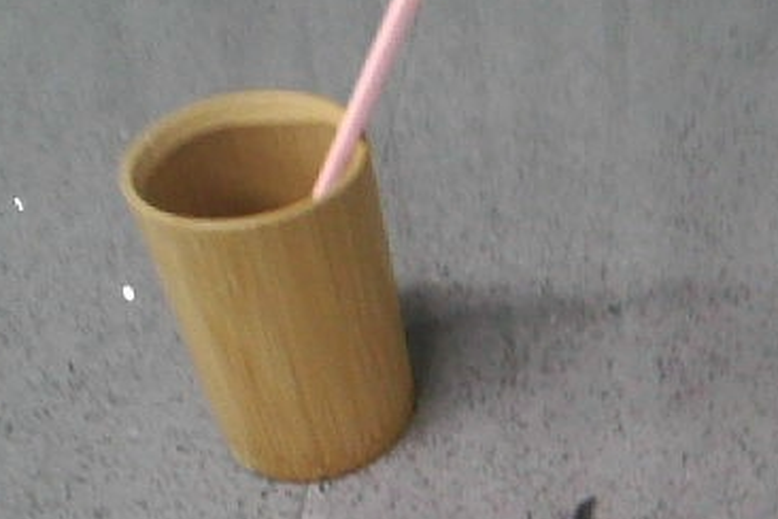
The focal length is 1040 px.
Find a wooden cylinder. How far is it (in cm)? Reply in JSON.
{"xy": [279, 279], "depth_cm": 34.3}
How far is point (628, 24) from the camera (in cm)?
66.4
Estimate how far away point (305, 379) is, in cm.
37.6
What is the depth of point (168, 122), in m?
0.373
